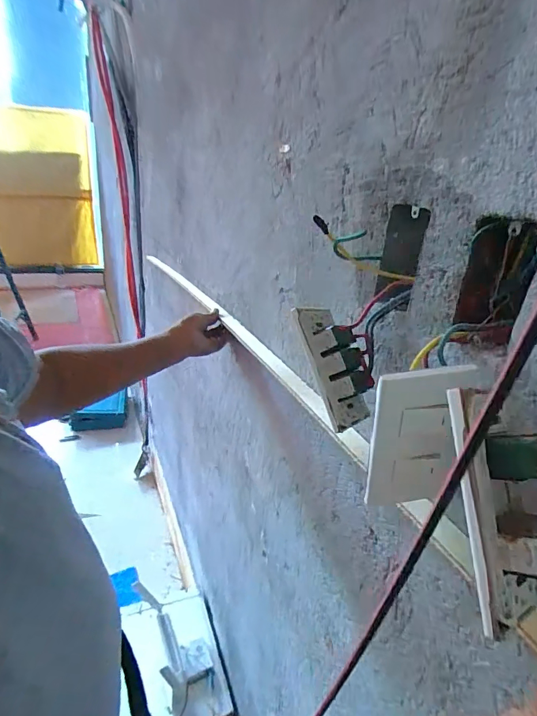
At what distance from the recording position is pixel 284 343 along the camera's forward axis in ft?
1.99

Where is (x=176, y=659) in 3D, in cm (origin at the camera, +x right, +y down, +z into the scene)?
(-23.3, 75.9, 101.0)

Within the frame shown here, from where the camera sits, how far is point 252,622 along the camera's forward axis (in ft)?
2.75

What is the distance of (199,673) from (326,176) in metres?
1.20

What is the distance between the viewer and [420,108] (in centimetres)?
32.5

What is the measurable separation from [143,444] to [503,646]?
2.05 m

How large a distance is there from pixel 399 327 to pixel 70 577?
35.3 cm

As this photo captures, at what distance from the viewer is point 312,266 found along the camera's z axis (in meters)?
0.52

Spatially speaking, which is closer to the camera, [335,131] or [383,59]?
[383,59]

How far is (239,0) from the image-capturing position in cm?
87.0

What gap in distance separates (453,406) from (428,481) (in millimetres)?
124

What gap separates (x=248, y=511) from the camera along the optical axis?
83.2 cm

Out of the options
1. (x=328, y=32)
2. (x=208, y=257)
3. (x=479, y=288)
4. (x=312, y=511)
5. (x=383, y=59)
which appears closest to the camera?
(x=479, y=288)

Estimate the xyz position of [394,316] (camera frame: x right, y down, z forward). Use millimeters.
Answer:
(120, -39, 382)

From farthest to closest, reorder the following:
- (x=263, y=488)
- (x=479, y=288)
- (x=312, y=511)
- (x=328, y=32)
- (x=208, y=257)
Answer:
(x=208, y=257) → (x=263, y=488) → (x=312, y=511) → (x=328, y=32) → (x=479, y=288)

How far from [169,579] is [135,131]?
1774 millimetres

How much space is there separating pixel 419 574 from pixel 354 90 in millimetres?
479

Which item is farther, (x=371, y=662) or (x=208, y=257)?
(x=208, y=257)

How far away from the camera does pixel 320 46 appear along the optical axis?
0.45 metres

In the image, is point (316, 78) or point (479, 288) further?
point (316, 78)

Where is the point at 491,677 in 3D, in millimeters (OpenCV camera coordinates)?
(176, 252, 317)

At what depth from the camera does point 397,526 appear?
40.5 cm

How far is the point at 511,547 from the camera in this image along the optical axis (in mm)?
197
